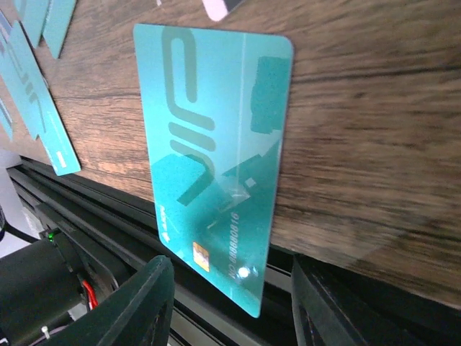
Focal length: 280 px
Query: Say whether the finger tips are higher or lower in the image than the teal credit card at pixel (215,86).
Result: In the image, the finger tips appear lower than the teal credit card at pixel (215,86).
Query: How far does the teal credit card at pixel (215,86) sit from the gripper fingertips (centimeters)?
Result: It's 6.2 cm.
